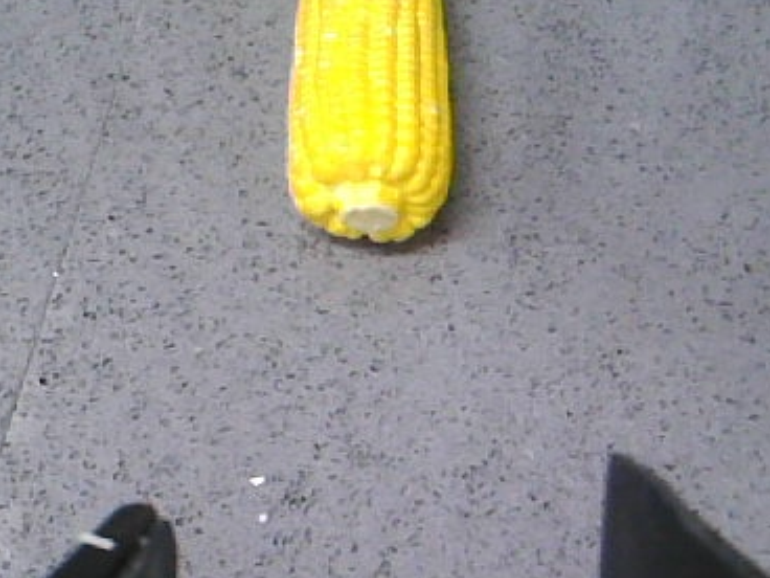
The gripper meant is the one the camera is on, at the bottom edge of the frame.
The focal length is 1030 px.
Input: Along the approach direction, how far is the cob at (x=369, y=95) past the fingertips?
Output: 20.9 cm.
